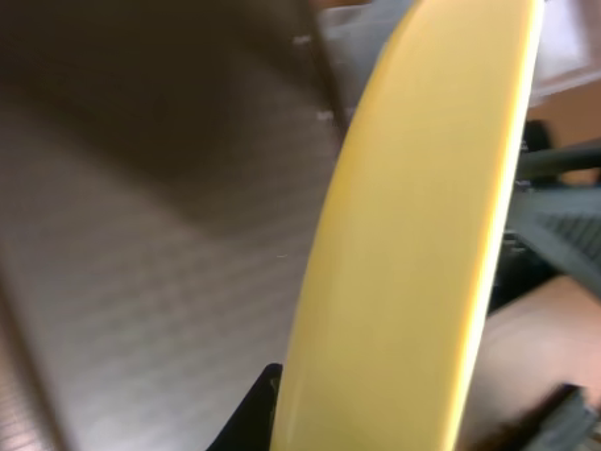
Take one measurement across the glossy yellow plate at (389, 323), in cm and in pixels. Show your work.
Physical span ≈ 2.7 cm
Opposite edges: (321, 218), (495, 257)
Apparent span = sqrt((495 - 321)^2 + (257 - 218)^2) = 178 px
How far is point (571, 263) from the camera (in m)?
0.167
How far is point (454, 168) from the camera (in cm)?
6.2
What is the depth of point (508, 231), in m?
0.169
